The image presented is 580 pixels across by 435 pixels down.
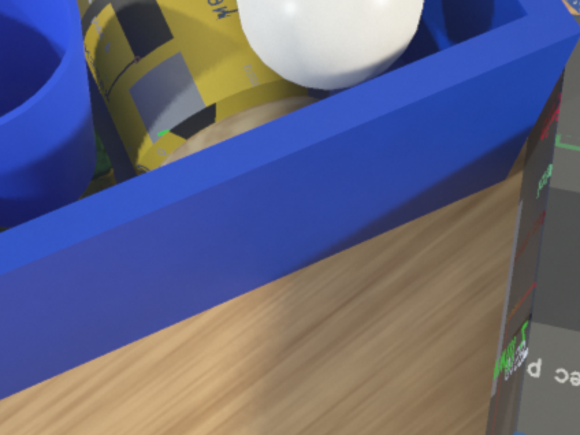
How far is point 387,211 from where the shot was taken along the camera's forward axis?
454 mm

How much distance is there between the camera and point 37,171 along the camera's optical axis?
15.13 inches

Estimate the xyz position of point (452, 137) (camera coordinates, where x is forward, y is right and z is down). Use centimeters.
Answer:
(41.2, 6.1, -3.0)

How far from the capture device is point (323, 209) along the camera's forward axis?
41.8 cm

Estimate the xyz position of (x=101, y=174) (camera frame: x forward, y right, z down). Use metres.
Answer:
(0.443, -0.078, -0.018)

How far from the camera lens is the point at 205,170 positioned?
0.35m

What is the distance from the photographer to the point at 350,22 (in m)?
0.36

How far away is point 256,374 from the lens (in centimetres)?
45.0

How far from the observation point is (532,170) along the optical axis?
0.47 metres

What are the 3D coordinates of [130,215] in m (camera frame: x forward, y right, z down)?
(0.346, -0.052, -0.001)

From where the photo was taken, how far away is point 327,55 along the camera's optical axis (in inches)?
14.58

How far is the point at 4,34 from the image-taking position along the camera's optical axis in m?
0.42
